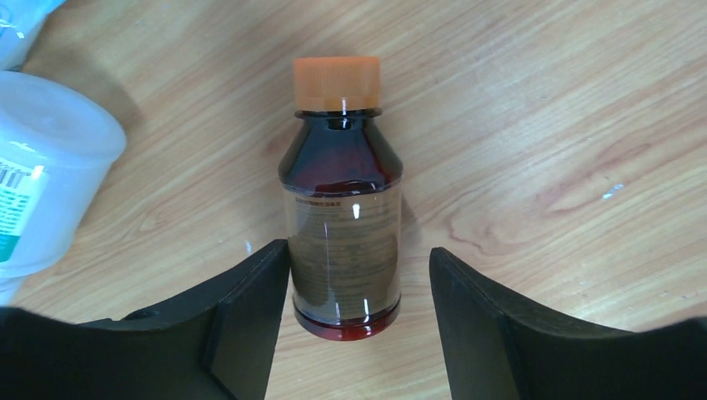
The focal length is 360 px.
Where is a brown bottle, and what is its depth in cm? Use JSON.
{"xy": [339, 171], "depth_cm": 11.0}
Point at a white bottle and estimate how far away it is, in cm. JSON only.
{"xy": [62, 137], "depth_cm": 11.9}
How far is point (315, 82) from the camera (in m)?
0.10
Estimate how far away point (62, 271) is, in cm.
17.8
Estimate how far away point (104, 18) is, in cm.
13.4
